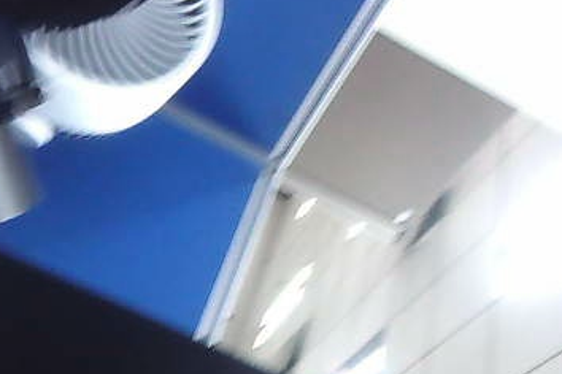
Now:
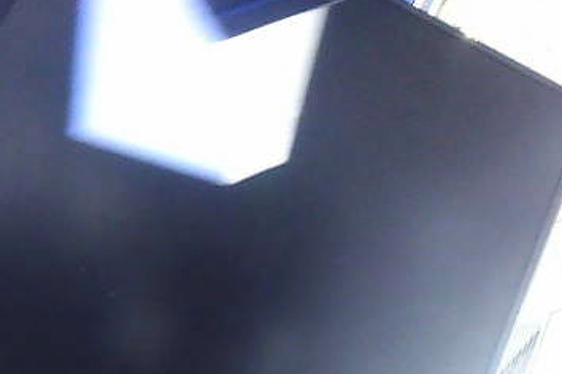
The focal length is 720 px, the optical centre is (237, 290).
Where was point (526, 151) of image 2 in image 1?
out of view
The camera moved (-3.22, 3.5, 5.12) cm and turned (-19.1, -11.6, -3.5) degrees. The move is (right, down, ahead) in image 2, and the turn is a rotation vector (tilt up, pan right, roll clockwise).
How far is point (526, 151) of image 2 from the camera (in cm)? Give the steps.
Match in image 1: out of view, so can't triangulate
Depth by eye ≈ 43.5 cm
